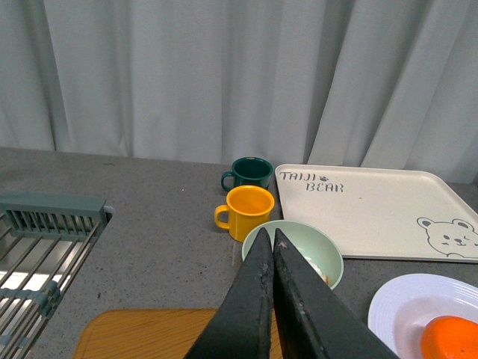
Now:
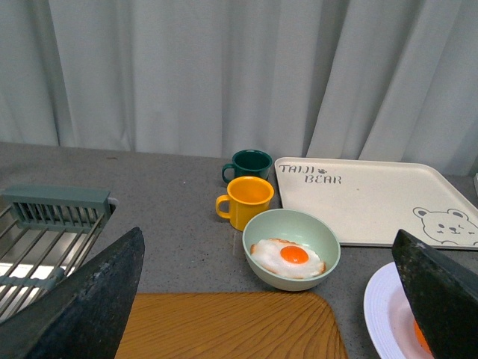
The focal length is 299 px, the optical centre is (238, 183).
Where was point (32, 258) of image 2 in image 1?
[27, 266]
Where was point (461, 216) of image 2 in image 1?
[467, 227]
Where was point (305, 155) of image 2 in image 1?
[306, 161]
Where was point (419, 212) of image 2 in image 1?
[423, 222]
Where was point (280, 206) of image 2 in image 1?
[280, 216]
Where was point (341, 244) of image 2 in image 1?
[344, 257]
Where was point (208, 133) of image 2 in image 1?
[207, 139]
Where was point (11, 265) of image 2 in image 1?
[5, 273]
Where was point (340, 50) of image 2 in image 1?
[343, 56]
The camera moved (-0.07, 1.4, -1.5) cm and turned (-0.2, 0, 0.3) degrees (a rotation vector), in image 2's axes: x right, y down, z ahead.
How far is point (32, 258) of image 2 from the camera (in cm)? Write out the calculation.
Same point in image 1: (27, 266)
Lens distortion: small
With the camera's turn undone = (27, 266) rotated by (0.2, 0, -0.3) degrees = (28, 266)
Shift in y = 266 − 258 = 8 px, too small to triangulate
Estimated depth ≈ 50.8 cm
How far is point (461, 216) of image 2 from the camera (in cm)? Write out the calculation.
Same point in image 1: (467, 227)
Lens distortion: small
With the camera's turn undone = (467, 227) rotated by (0.2, 0, -0.3) degrees = (467, 225)
Shift in y = 225 − 216 = 9 px, too small to triangulate
Estimated depth ≈ 56.6 cm
